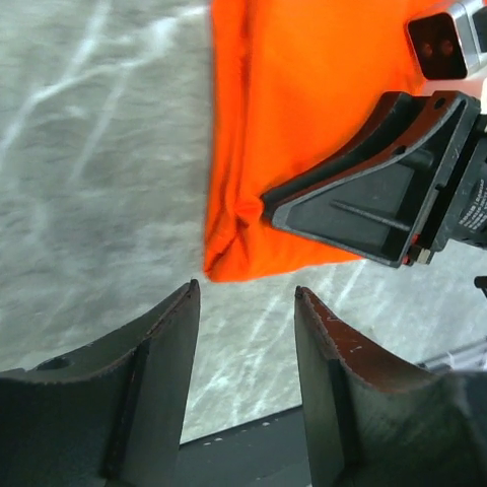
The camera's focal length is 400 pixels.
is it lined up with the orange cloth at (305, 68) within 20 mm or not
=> no
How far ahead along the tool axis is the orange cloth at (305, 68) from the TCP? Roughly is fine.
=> approx. 131 mm
